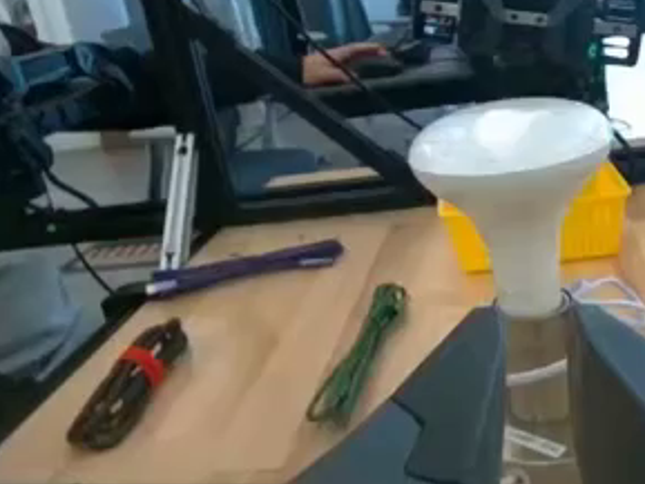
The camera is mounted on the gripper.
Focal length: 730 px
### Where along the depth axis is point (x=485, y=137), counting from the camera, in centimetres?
31.5 centimetres

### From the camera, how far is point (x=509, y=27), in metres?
0.512 metres

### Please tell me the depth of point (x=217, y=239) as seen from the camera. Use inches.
31.7 inches

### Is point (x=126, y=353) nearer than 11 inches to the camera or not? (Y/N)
N

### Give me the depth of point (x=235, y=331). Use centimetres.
58.3 centimetres

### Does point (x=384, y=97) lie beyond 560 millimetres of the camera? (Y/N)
Y

